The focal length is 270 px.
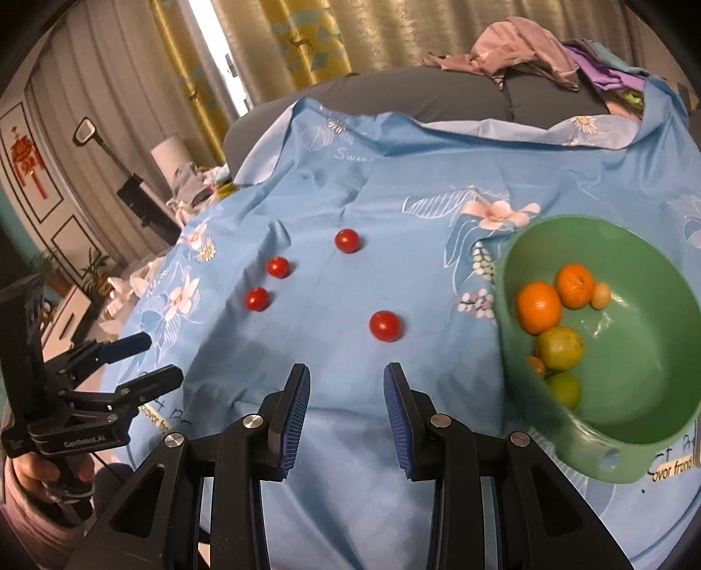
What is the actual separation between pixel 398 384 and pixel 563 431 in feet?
0.307

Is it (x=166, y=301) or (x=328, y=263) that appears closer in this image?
(x=328, y=263)

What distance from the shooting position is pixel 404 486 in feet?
0.482

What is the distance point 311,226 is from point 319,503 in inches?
13.37

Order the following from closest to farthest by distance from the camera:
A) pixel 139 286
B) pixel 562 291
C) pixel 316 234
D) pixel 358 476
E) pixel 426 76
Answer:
pixel 358 476 → pixel 562 291 → pixel 316 234 → pixel 426 76 → pixel 139 286

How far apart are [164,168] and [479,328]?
4.345 ft

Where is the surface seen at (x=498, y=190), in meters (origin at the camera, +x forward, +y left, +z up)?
(0.326, -0.218, 0.160)

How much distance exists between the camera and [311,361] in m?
0.246

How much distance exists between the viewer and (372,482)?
0.154 meters

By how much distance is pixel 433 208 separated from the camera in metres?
0.318

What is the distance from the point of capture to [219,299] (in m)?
0.350

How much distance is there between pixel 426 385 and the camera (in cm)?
19.4

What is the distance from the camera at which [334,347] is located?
0.250 m

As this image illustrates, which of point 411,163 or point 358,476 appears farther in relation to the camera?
point 411,163

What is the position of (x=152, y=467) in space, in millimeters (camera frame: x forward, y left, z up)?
(49, 54, -46)

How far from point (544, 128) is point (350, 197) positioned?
461 millimetres

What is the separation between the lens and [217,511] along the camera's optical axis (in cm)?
4.1

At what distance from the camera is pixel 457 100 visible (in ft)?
1.412

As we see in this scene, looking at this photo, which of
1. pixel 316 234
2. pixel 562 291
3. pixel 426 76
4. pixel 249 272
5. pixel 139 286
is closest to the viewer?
pixel 562 291

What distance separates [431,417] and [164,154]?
52.19 inches

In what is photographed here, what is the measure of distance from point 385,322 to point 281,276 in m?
0.168

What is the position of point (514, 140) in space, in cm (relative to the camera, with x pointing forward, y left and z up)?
(40.6, -34.1, 33.1)

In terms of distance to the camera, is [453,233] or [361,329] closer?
[361,329]
